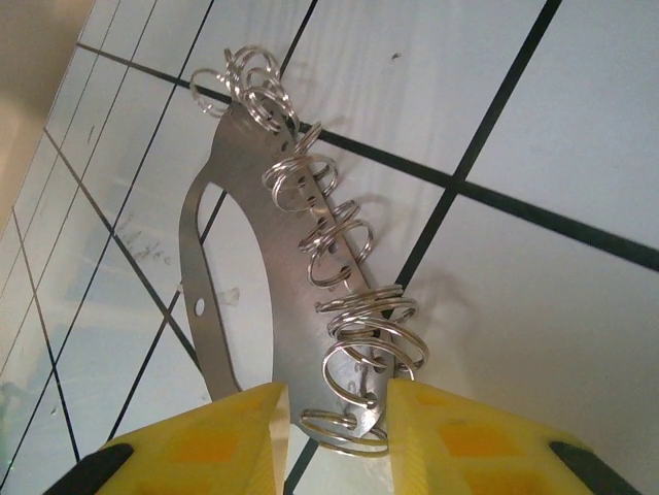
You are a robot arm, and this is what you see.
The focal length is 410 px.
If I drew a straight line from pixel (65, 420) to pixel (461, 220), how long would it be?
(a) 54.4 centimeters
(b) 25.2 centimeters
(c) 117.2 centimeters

b

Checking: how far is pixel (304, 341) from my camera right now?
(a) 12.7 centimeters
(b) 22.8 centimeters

a

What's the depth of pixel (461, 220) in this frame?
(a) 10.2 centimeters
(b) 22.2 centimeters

a

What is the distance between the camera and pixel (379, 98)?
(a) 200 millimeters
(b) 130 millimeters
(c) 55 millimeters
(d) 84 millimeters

b

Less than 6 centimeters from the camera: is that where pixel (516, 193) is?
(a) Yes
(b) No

b

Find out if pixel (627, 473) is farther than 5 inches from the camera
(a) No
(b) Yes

a

